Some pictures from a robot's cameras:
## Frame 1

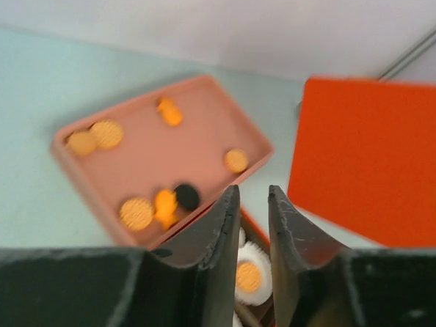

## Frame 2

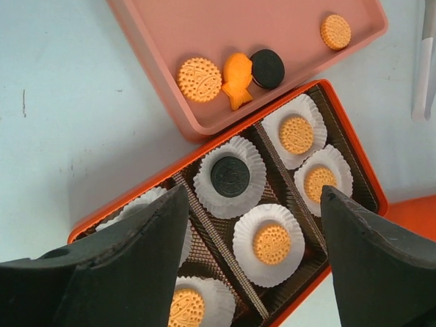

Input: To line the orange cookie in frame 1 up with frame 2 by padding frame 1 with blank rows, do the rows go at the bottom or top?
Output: bottom
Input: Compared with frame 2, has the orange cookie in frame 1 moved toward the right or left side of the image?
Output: left
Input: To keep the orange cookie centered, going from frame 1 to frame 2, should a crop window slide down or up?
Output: up
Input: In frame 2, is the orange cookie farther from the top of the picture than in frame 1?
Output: no
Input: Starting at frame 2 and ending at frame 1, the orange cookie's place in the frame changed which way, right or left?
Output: left
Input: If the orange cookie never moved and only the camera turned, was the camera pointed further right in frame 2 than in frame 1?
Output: no
